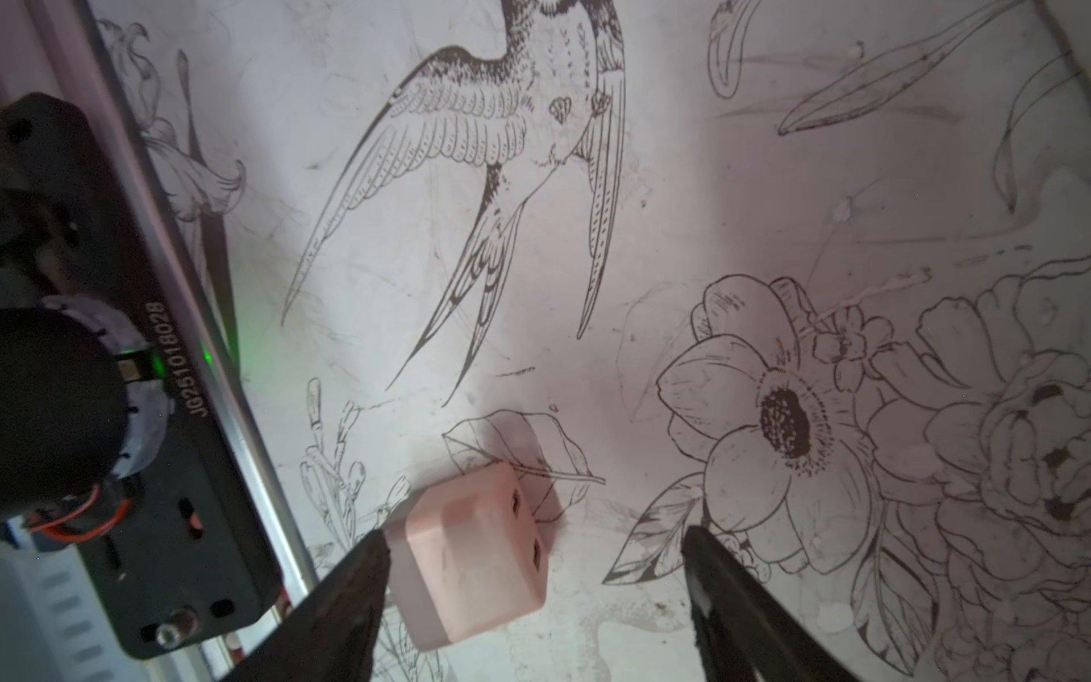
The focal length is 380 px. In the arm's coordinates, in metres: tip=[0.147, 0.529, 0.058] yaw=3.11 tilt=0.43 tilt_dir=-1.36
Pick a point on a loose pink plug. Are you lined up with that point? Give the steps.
Loose pink plug: at (473, 568)
Spot straight below the gripper: (553, 478)
Gap right in the picture ≈ -0.022 m
Gap up in the picture ≈ -0.016 m
Picture right, in the arm's axes = (cos(yaw), sin(yaw)) = (cos(3.11), sin(3.11)) = (-1.000, 0.032)
Picture up, in the arm's axes = (-sin(yaw), cos(yaw)) = (-0.032, -1.000)
Move = gap right · picture right + gap up · picture up = -0.022 · (-1.000, 0.032) + (-0.016) · (-0.032, -1.000) = (0.023, 0.015) m
Goal = tip + move = (0.147, 0.529) + (0.023, 0.015) = (0.170, 0.544) m
Length of the move = √(0.023² + 0.015²) = 0.027 m
Lined up (within 0.02 m)? 0.027 ≥ 0.02, so no
